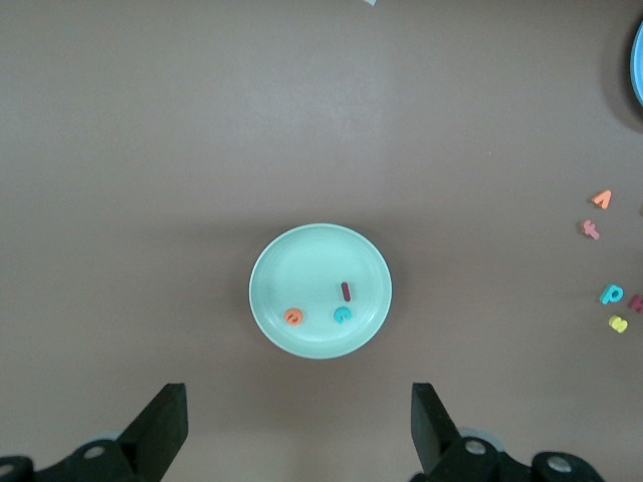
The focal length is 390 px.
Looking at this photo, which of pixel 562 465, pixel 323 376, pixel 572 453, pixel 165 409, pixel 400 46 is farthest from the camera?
pixel 572 453

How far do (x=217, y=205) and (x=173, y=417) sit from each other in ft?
1.38

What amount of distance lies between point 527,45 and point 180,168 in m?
0.48

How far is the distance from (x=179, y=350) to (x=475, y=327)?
44.7 centimetres

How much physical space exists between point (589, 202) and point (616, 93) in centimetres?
14.7

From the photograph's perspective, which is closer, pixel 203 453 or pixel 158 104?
pixel 158 104

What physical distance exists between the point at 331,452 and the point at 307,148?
0.48m

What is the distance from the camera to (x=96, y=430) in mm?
600

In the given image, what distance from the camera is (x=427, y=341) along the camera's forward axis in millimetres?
591

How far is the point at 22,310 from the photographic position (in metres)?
0.55

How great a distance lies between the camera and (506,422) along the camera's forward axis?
631 millimetres

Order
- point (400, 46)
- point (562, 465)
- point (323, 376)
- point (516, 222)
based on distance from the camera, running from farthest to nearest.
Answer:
point (323, 376), point (516, 222), point (400, 46), point (562, 465)

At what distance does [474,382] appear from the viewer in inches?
24.05

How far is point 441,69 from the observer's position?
0.50m

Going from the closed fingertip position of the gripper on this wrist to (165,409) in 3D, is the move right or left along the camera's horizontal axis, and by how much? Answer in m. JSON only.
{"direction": "left", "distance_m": 0.043}

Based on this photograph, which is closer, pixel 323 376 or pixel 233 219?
pixel 233 219

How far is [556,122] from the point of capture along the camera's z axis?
1.724 feet

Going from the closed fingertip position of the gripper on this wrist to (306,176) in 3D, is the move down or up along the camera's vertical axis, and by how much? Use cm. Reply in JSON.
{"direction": "up", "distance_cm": 15.6}

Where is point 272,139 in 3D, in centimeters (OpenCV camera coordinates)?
(-6.8, -14.1, 51.4)

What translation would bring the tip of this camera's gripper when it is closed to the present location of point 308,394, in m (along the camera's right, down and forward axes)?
(-0.014, 0.168, 0.438)

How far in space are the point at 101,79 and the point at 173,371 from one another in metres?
0.41

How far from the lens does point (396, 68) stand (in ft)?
1.64

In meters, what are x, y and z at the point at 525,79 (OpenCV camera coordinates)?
(0.267, -0.220, 0.511)

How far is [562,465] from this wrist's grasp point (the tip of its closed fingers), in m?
0.10

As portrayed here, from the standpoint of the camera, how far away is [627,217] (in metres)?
0.56

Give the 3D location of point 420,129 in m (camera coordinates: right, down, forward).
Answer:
(0.128, -0.156, 0.520)

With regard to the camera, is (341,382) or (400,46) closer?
(400,46)
